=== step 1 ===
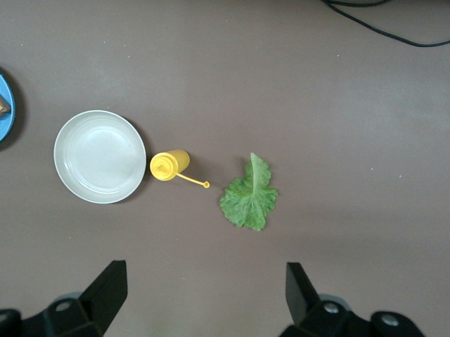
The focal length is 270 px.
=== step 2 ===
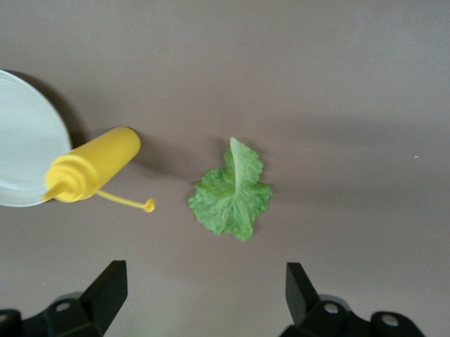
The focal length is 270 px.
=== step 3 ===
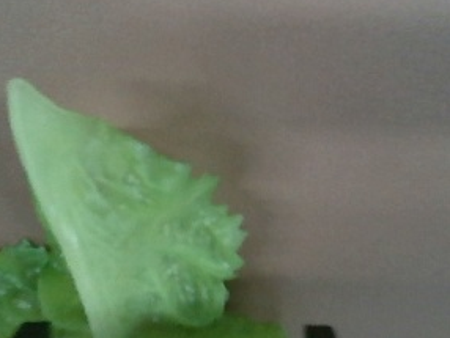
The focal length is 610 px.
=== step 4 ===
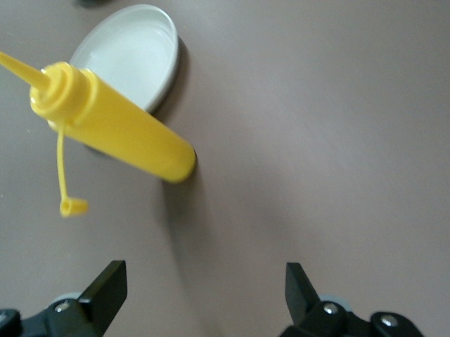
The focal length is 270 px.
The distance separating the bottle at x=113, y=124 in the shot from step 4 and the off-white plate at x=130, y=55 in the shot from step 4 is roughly 20.7 cm.
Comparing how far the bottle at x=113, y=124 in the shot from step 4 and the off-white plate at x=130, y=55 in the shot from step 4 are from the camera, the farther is the off-white plate.
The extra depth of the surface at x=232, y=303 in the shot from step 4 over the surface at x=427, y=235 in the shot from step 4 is 4.4 cm.
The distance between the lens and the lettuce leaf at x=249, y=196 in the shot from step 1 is 57.7 cm.
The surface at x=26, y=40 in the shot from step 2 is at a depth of 34.7 cm.
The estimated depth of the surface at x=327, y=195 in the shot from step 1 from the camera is 59.5 cm.
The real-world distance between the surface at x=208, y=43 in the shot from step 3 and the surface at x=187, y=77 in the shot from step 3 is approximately 1.1 cm.
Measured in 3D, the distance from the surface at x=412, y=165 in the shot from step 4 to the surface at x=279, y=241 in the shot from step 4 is 12.3 cm.
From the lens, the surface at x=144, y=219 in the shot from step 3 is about 14.2 cm away.
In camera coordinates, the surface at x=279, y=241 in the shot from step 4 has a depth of 24.0 cm.
